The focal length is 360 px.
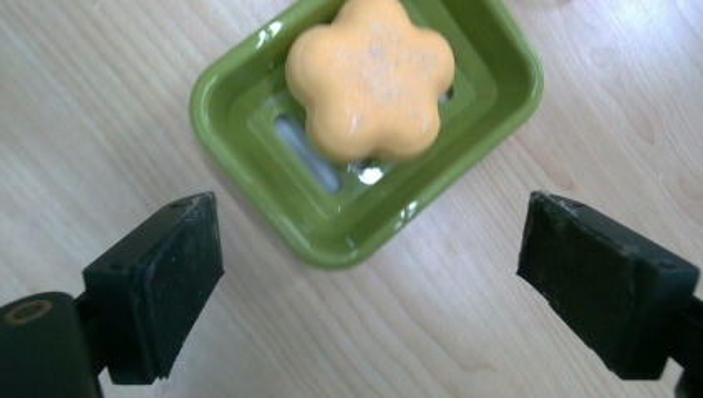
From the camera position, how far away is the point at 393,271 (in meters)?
0.175

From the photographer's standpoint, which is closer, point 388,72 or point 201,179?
point 388,72

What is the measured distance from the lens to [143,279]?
61 mm

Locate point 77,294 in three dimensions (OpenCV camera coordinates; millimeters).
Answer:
(-117, 41, 153)

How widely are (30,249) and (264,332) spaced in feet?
0.341

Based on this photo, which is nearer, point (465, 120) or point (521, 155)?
point (465, 120)

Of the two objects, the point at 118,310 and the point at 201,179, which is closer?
the point at 118,310

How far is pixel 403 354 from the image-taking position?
175 mm

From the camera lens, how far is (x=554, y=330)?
18.8 cm

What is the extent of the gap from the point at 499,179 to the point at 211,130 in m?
0.139

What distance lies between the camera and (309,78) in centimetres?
12.3

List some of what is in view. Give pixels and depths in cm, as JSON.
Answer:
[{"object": "orange soap", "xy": [370, 78], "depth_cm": 12.2}, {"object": "wet green soap dish", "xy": [251, 108], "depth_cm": 14.8}]

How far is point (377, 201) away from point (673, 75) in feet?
0.613

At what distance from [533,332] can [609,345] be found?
135 mm

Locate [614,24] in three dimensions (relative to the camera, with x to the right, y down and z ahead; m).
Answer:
(0.142, -0.094, 0.193)

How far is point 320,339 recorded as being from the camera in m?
0.170

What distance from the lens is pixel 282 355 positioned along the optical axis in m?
0.168

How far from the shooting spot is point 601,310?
0.069 metres
